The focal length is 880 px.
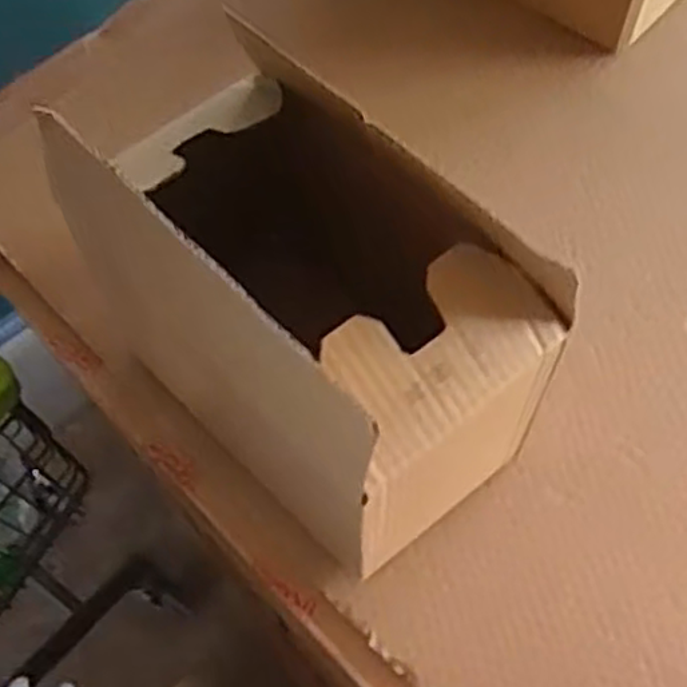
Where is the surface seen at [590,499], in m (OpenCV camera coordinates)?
(0.155, 0.098, 0.545)

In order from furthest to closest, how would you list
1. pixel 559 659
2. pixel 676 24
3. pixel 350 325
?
pixel 676 24, pixel 559 659, pixel 350 325

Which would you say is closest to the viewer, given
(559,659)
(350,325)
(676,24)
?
(350,325)

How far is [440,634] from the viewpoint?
1.667 ft

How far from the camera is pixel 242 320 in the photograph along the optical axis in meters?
0.360

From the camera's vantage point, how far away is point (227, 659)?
126.5 centimetres

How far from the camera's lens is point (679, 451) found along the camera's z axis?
0.557m

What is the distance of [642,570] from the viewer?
1.721 feet

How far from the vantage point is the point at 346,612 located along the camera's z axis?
0.521 m

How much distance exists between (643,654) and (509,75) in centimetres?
45.4

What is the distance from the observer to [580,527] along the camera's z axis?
53.7 centimetres

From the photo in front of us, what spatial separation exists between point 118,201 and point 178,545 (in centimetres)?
103.9

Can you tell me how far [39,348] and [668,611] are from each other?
1024 mm

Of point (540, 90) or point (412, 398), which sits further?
point (540, 90)

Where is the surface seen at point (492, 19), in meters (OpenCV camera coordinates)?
(0.120, -0.258, 0.707)

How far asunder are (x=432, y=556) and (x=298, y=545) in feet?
0.264

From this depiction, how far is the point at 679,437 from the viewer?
0.560 metres

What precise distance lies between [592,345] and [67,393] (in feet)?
3.060

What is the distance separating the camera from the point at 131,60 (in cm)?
75.8

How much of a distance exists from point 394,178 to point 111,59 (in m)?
0.441

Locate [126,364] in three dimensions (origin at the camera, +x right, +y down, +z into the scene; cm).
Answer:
(-14.2, 1.4, 58.8)

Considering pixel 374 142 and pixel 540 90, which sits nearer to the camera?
pixel 374 142

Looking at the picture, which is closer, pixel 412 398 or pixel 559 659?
pixel 412 398
